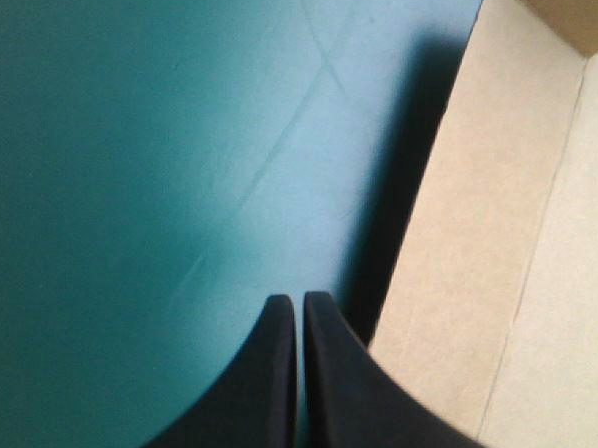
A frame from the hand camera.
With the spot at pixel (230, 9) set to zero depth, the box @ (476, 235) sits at 1.7 inches.
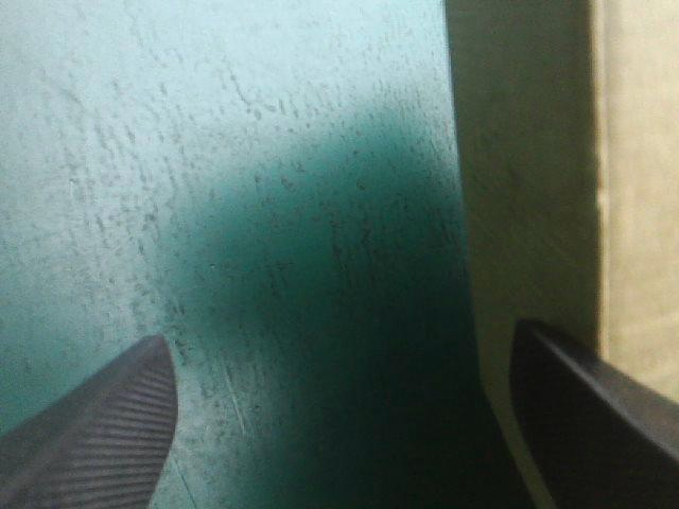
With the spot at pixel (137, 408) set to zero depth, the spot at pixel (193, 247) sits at 8.5 inches.
